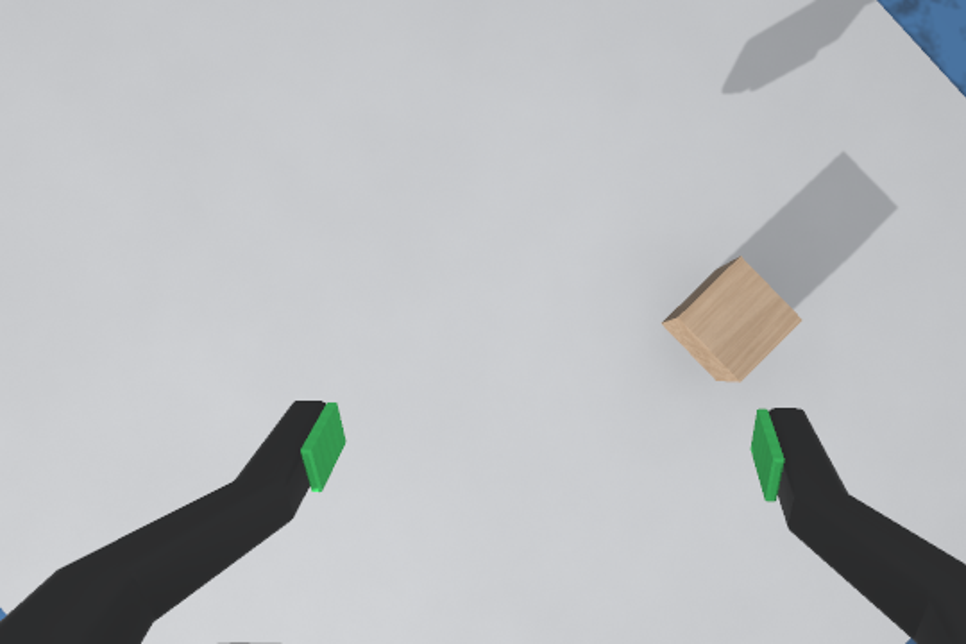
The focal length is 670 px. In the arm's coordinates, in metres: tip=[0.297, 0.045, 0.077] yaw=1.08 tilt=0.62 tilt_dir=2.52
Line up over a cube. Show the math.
Cube: pixel (732, 321)
Spot straight below the gripper: (541, 405)
Error right in the image ≈ 0.055 m
Error up in the image ≈ 0.027 m
Image right, in the arm's axes = (cos(yaw), sin(yaw)) = (cos(1.08), sin(1.08)) = (0.471, 0.882)
Image up, in the arm's axes = (-sin(yaw), cos(yaw)) = (-0.882, 0.471)
Move = error right · image right + error up · image up = 0.055 · (0.471, 0.882) + 0.027 · (-0.882, 0.471) = (0.002, 0.061) m
New position = tip + move = (0.297, 0.045) + (0.002, 0.061) = (0.299, 0.106) m
Length of the move = √(0.002² + 0.061²) = 0.061 m
Lined up already (within 0.02 m)? 0.061 ≥ 0.02, so no
